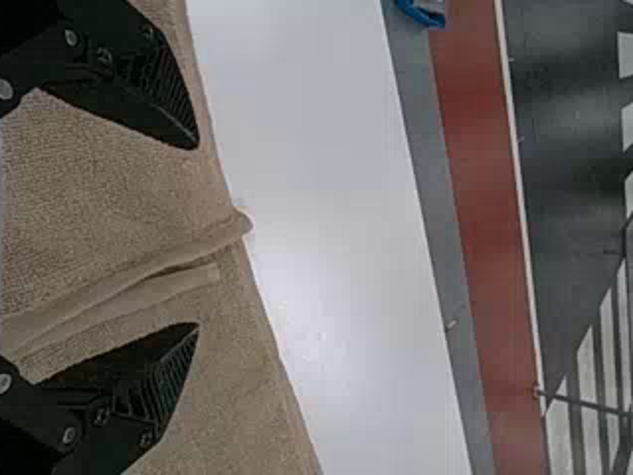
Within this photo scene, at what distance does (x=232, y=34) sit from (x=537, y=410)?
3568 mm

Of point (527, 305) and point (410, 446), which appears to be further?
point (527, 305)

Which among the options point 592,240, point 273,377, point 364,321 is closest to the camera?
point 273,377

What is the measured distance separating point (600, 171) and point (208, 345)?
209.85 inches

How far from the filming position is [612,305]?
191.65 inches

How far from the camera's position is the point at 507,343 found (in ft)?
8.777

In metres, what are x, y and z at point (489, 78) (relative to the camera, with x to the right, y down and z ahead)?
(1.029, -0.948, 2.446)

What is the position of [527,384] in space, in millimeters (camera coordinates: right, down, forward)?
(1508, 1058, 2924)

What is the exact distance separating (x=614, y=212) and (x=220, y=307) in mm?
5995

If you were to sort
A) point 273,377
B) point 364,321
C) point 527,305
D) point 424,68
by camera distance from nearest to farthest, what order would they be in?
point 273,377, point 364,321, point 424,68, point 527,305

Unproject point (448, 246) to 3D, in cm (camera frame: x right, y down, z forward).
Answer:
(66.7, 4.6, 211.4)

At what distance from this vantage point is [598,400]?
4.412 metres

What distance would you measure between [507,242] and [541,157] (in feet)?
3.024

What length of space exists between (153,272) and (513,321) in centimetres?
289.7

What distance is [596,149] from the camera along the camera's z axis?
4.311 m

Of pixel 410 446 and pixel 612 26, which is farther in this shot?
pixel 612 26

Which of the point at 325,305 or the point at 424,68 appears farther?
the point at 424,68

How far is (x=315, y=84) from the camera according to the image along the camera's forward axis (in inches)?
14.91

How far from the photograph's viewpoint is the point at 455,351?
2184 millimetres

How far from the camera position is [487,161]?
242.8 centimetres

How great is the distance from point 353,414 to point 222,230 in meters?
0.237

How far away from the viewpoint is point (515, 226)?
2.747 m

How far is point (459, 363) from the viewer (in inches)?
87.41
